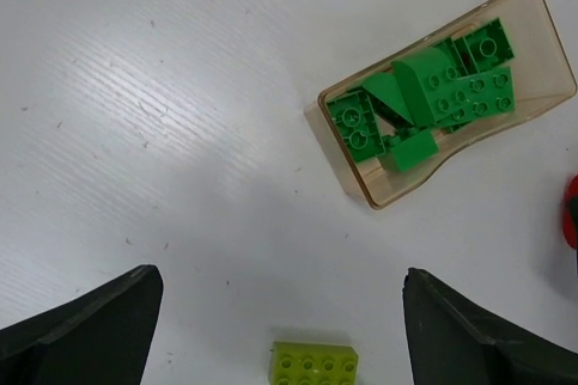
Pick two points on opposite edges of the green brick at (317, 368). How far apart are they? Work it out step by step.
Physical size: about 6.4 cm
Opposite edges: (271, 366), (356, 371)
Size in pixels = sqrt((356 - 271)^2 + (371 - 366)^2) = 85 px
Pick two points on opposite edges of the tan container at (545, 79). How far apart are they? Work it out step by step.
Physical size: about 20.4 cm
Opposite edges: (330, 161), (558, 37)
Size in pixels = sqrt((558 - 330)^2 + (161 - 37)^2) = 260 px
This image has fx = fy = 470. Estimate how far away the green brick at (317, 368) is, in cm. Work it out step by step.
Depth = focal length * physical size / size in pixels = 470 * 6.4 / 85 = 35.4 cm
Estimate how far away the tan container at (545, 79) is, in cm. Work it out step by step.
Depth = focal length * physical size / size in pixels = 470 * 20.4 / 260 = 36.9 cm
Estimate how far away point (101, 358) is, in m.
0.108
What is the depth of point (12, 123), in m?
0.307
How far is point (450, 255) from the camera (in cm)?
37.5
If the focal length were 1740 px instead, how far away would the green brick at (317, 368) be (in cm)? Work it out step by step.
Depth = focal length * physical size / size in pixels = 1740 * 6.4 / 85 = 131.0 cm
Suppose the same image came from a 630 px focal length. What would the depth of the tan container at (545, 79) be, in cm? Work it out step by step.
Depth = focal length * physical size / size in pixels = 630 * 20.4 / 260 = 49.4 cm
